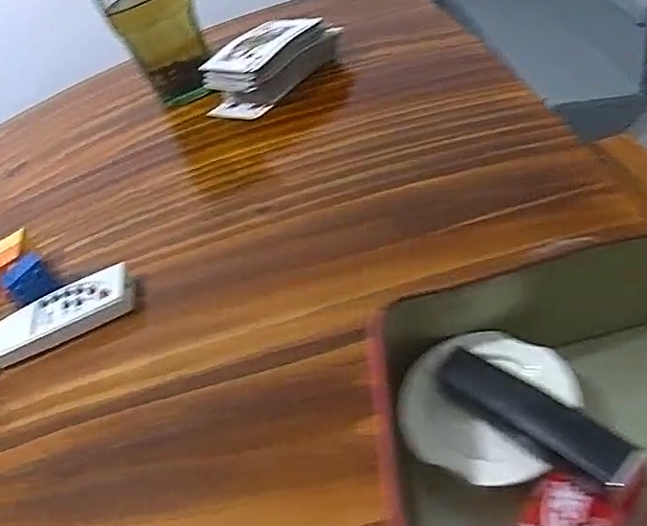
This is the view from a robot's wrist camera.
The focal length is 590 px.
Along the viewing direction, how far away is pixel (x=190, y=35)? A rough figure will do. 52cm
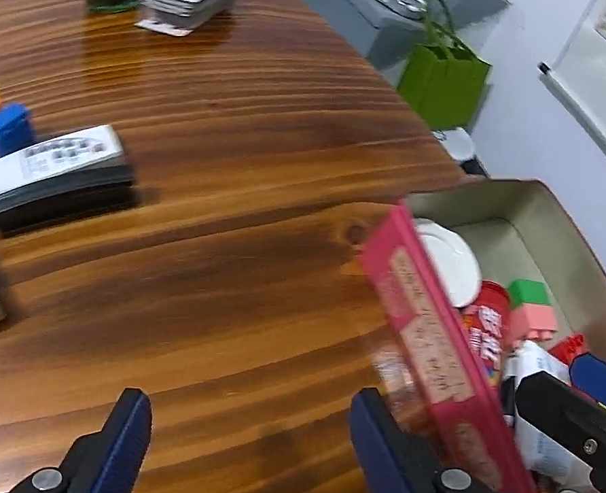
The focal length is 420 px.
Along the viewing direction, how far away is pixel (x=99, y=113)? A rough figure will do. 30cm
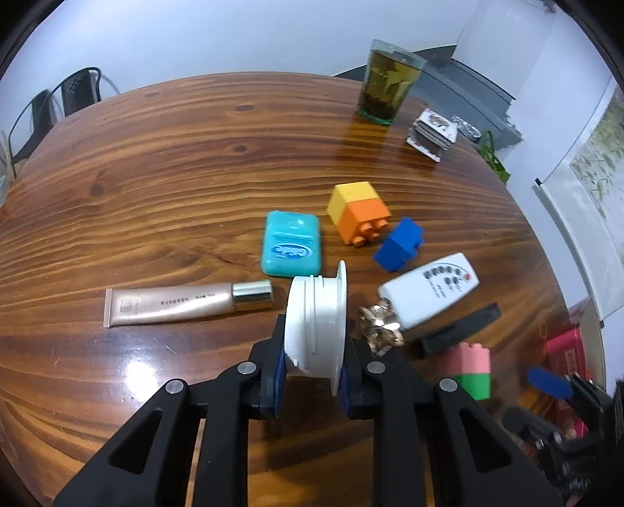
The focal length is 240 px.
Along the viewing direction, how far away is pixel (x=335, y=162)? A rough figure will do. 24cm
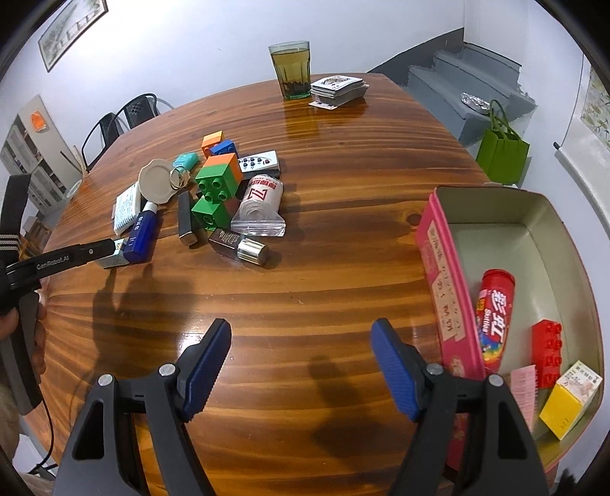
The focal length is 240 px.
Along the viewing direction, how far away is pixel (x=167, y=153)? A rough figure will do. 38cm
